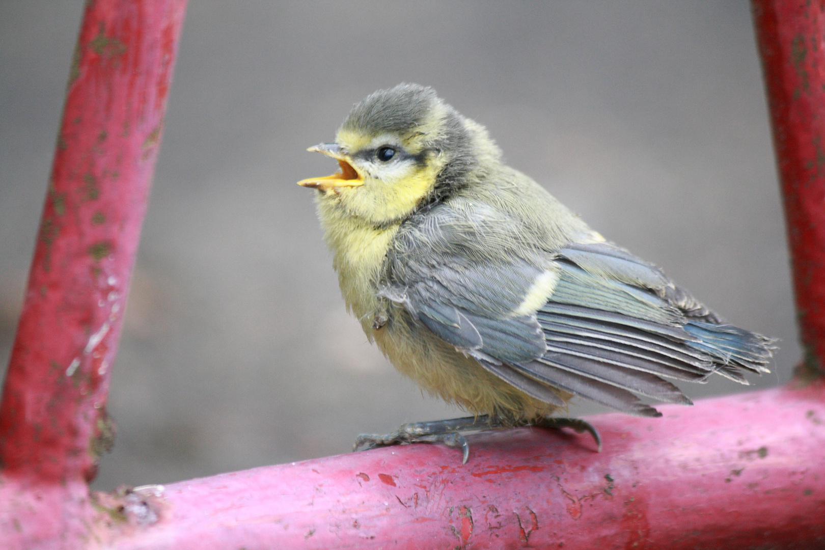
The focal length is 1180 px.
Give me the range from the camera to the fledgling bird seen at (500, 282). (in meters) 0.210m
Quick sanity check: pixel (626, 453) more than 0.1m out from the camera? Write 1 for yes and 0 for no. 1
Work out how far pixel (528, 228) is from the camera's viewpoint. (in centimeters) 21.9cm
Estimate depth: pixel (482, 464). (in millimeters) 199mm
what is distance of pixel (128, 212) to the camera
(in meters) 0.156m
